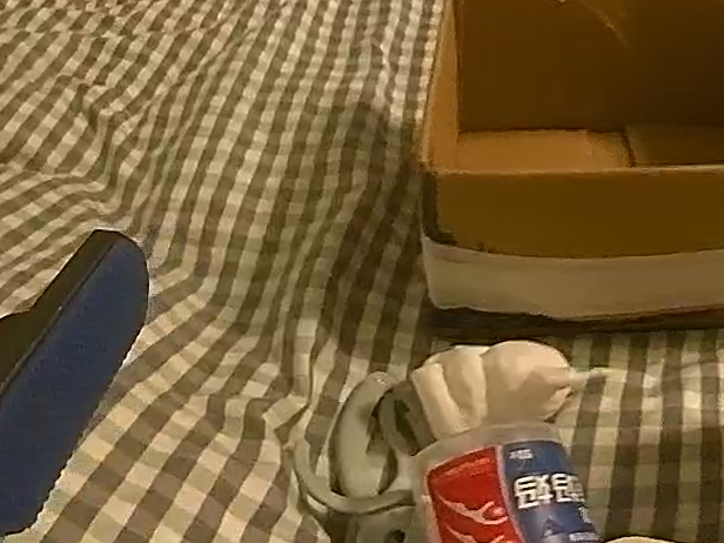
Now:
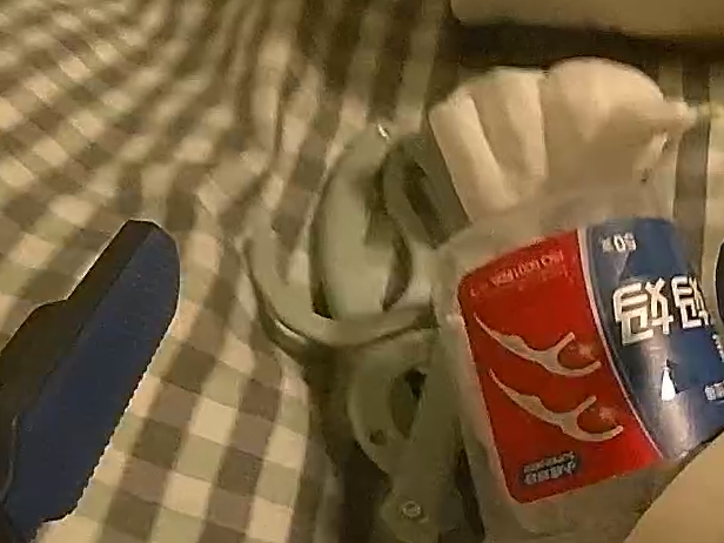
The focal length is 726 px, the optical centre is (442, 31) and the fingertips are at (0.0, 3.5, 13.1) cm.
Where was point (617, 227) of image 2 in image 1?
[521, 445]
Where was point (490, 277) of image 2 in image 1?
[445, 471]
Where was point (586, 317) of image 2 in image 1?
[498, 493]
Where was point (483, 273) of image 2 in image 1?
[441, 469]
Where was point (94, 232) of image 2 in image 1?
[198, 433]
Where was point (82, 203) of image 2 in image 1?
[188, 417]
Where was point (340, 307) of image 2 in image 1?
[350, 490]
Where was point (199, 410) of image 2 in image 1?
[270, 542]
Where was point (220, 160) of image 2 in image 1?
[274, 398]
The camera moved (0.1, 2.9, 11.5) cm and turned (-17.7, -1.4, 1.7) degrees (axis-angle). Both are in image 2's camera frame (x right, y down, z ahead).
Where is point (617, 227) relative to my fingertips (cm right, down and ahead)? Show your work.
Same point in image 1: (521, 445)
Lens distortion: too large to triangulate
Estimated depth ≈ 14.3 cm
Right of the camera ≈ 3.6 cm
Down from the camera ≈ 4.0 cm
Offset = (right, down, depth) − fingertips = (3.6, 4.0, 14.3) − (0.0, 3.5, 13.1) = (3.6, 0.5, 1.2) cm
Would the fingertips close on that exact spot? maybe
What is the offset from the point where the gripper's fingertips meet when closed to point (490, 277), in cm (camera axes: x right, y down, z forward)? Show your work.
Same point in image 1: (445, 471)
Lens distortion: too large to triangulate
Estimated depth ≈ 14.1 cm
Right of the camera ≈ 1.0 cm
Down from the camera ≈ 5.0 cm
Offset = (right, down, depth) − fingertips = (1.0, 5.0, 14.1) − (0.0, 3.5, 13.1) = (1.0, 1.5, 1.0) cm
Would the fingertips close on that exact spot? maybe
